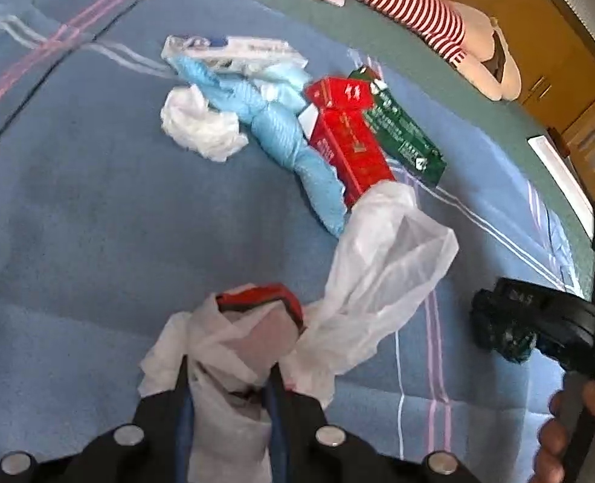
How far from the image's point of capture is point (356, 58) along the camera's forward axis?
0.499 m

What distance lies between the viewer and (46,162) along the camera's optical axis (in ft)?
0.579

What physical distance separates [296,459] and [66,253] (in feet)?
0.493

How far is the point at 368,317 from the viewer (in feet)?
0.396

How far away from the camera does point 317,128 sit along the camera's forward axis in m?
0.274

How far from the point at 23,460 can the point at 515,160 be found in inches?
33.95

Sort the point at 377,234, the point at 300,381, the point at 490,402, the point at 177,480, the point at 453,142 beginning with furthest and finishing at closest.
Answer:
the point at 453,142 > the point at 490,402 > the point at 377,234 > the point at 300,381 > the point at 177,480

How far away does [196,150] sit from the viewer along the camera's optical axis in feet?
0.759

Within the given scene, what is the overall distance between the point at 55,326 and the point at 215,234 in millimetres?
103

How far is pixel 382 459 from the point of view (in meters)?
0.067

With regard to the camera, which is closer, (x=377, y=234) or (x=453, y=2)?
(x=377, y=234)

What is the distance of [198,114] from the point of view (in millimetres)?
223

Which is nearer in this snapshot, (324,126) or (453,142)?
(324,126)

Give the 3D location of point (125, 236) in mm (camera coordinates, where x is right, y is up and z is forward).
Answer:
(-89, 3, 178)

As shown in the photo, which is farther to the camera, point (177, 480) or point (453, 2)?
point (453, 2)

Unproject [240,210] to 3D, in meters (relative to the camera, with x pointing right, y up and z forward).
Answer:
(-0.035, 0.019, 0.227)

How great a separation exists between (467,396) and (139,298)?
0.786 ft

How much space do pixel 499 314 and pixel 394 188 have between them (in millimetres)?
195

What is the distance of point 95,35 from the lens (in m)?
0.263

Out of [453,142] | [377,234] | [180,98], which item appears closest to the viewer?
[377,234]

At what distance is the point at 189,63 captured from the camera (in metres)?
0.238

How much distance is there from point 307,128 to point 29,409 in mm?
257

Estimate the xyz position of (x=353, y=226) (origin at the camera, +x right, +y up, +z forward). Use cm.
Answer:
(1.9, 0.5, 12.6)
